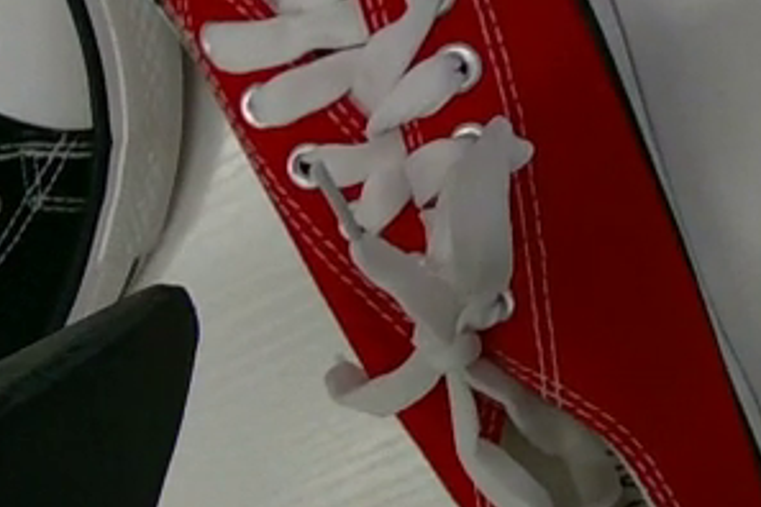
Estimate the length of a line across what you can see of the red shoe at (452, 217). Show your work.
True span ≈ 7.6 cm
Edges: (317, 276), (646, 133)
Span in the image = sqrt((646 - 317)^2 + (276 - 133)^2) = 359 px
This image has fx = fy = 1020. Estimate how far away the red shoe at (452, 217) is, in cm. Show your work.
Depth = focal length * true span / span in the image = 1020 * 7.6 / 359 = 21.6 cm
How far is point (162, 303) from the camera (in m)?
0.14
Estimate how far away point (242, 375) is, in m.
0.28
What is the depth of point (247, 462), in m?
0.29
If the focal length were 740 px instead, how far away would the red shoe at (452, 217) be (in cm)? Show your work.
Depth = focal length * true span / span in the image = 740 * 7.6 / 359 = 15.7 cm
